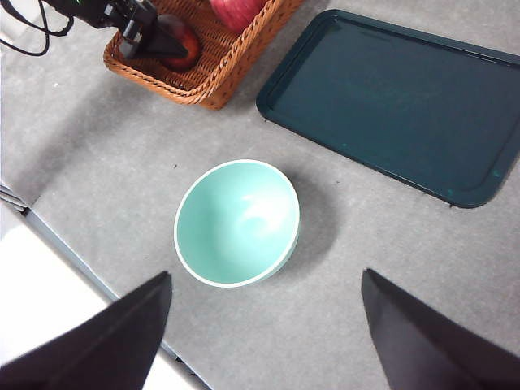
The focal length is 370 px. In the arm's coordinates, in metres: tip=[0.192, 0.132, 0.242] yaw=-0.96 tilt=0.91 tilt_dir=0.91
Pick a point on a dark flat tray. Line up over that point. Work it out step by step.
Dark flat tray: at (391, 97)
Where the gripper would land: (356, 345)
Gap right in the picture ≈ 0.063 m
Gap up in the picture ≈ 0.236 m
Picture right, in the arm's axes = (cos(yaw), sin(yaw)) = (cos(-0.96), sin(-0.96)) = (0.574, -0.819)
Picture up, in the arm's axes = (-sin(yaw), cos(yaw)) = (0.819, 0.574)
Move = gap right * picture right + gap up * picture up = 0.063 * (0.574, -0.819) + 0.236 * (0.819, 0.574) = (0.229, 0.084) m
Target = tip + move = (0.192, 0.132) + (0.229, 0.084) = (0.421, 0.216) m
Distance to move = sqrt(0.229^2 + 0.084^2) = 0.244 m
Lined up before the move (within 0.02 m)? 0.244 >= 0.02, so no
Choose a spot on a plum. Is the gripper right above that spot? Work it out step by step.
Plum: at (181, 39)
Where the gripper would land: (356, 345)
Gap right in the picture ≈ -0.166 m
Gap up in the picture ≈ 0.347 m
Picture right, in the arm's axes = (cos(yaw), sin(yaw)) = (cos(-0.96), sin(-0.96)) = (0.574, -0.819)
Picture up, in the arm's axes = (-sin(yaw), cos(yaw)) = (0.819, 0.574)
Move = gap right * picture right + gap up * picture up = -0.166 * (0.574, -0.819) + 0.347 * (0.819, 0.574) = (0.189, 0.335) m
Target = tip + move = (0.192, 0.132) + (0.189, 0.335) = (0.381, 0.467) m
Distance to move = sqrt(0.189^2 + 0.335^2) = 0.385 m
Lined up (within 0.02 m)? 0.385 >= 0.02, so no
